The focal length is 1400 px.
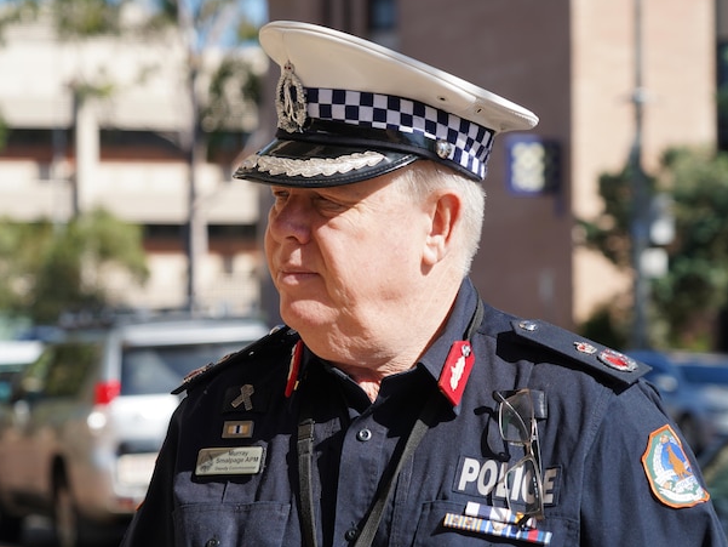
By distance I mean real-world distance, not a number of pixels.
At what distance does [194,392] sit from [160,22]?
3361cm

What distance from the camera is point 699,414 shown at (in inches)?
688

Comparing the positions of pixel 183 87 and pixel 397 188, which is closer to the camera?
pixel 397 188

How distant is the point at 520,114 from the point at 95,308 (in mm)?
47976

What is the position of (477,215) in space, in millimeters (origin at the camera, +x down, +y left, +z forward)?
(-110, -214, 2639)

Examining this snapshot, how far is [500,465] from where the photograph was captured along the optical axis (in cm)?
238

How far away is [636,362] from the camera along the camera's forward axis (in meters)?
2.56

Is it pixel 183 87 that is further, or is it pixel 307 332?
pixel 183 87

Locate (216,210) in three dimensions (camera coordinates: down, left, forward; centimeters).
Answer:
(-285, 668, 6300)

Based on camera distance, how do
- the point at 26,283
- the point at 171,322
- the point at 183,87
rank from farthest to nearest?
the point at 26,283 > the point at 183,87 > the point at 171,322

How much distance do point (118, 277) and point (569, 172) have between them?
97.2 ft

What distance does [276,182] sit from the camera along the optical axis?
96.5 inches

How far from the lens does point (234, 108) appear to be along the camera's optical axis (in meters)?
36.0

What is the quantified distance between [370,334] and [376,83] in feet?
1.48

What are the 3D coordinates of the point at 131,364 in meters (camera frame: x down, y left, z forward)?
(0.67, 1.72, 10.29)

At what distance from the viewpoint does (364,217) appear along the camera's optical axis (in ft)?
8.16

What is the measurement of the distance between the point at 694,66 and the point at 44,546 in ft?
66.2

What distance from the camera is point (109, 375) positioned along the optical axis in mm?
10168

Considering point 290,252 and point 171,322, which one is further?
point 171,322

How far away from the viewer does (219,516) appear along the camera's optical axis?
2.51 metres

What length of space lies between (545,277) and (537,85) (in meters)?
3.94

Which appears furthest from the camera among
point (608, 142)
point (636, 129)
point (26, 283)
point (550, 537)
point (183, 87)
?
point (26, 283)

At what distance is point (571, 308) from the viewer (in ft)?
90.9
